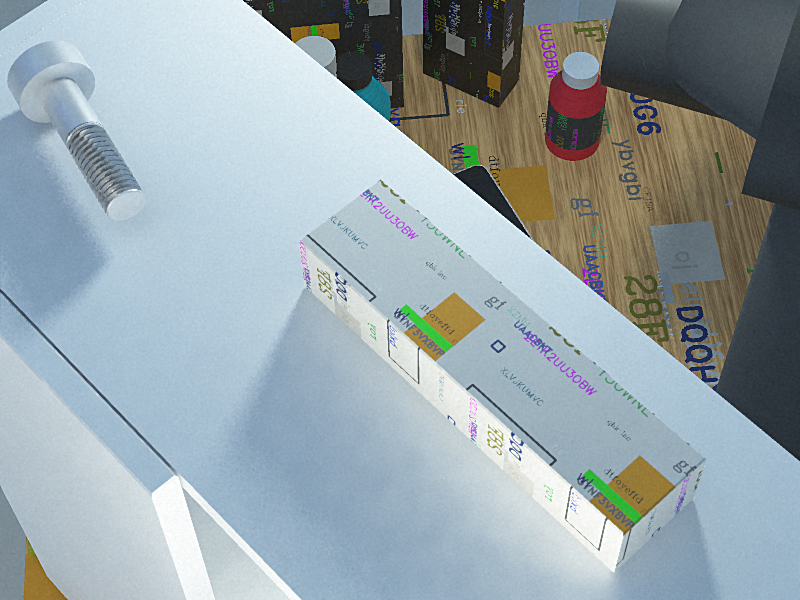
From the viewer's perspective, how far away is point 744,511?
658 millimetres

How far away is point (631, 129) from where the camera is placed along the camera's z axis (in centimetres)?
142.2

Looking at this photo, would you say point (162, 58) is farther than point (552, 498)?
Yes

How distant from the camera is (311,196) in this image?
74.7cm

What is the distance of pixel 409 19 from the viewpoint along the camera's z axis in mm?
2540

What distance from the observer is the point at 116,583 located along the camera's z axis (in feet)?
3.021

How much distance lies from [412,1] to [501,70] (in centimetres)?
120.0

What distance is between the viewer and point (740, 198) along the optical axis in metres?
1.380

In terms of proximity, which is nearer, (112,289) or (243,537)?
(243,537)

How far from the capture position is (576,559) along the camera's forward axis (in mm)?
648

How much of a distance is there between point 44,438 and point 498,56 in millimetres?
701

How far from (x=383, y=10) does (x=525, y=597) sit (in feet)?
2.563

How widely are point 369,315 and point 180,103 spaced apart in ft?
0.561

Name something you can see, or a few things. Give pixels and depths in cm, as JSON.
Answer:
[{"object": "box", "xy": [501, 374], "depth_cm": 65.1}, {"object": "bolt", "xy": [64, 103], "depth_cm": 74.3}]

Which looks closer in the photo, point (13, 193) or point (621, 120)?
point (13, 193)

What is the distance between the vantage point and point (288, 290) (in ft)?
2.360

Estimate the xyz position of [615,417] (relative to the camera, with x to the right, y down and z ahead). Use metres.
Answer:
(0.086, 0.047, 0.640)

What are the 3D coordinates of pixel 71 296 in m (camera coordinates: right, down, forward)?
(-0.148, -0.002, 0.720)
